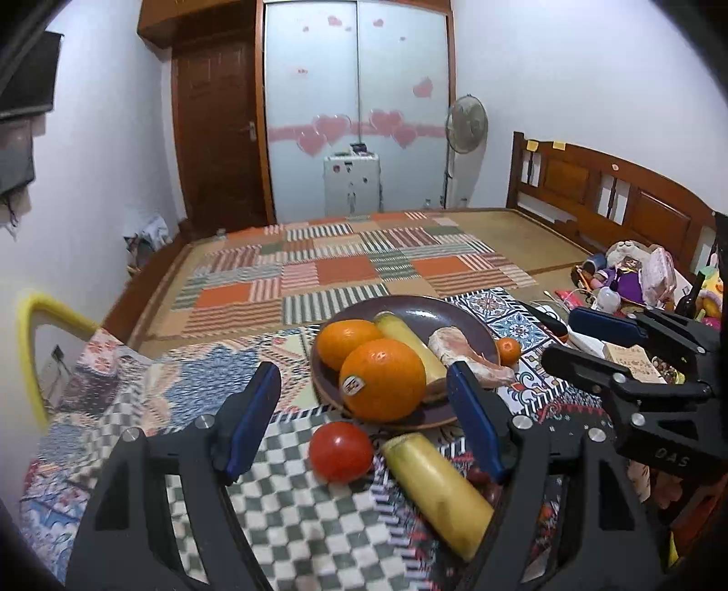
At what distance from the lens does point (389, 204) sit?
86.52 inches

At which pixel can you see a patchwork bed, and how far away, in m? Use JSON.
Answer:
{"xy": [346, 268], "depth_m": 0.885}

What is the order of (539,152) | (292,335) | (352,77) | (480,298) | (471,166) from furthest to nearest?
1. (471,166)
2. (352,77)
3. (539,152)
4. (480,298)
5. (292,335)

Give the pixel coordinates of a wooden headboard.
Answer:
(614,191)

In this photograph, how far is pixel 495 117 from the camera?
1.488 m

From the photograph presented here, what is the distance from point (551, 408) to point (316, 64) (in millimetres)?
2244

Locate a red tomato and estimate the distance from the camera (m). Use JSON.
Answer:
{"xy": [341, 451], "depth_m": 0.168}

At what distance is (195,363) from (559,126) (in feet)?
5.743

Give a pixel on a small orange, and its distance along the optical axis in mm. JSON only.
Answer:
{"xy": [508, 350], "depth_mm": 265}

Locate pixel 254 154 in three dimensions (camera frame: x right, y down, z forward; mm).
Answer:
(-1018, -1279, 2198)

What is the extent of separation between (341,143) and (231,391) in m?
2.018

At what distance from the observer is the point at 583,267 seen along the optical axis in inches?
32.29

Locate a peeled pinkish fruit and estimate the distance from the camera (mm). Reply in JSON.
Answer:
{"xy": [460, 353], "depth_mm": 251}

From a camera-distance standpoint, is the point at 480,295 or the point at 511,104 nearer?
the point at 480,295

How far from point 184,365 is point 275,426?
6.31 inches

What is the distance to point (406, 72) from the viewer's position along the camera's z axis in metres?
1.645

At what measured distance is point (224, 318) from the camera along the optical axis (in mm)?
673

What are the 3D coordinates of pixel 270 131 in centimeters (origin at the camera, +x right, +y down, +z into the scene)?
(-68.1, -116.8, 169.2)

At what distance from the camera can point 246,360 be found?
0.304 m

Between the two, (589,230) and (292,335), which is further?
(589,230)

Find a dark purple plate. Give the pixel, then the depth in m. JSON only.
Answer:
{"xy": [419, 311], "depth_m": 0.341}

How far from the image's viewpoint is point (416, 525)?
14.5cm

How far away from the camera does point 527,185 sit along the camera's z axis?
1.390 meters
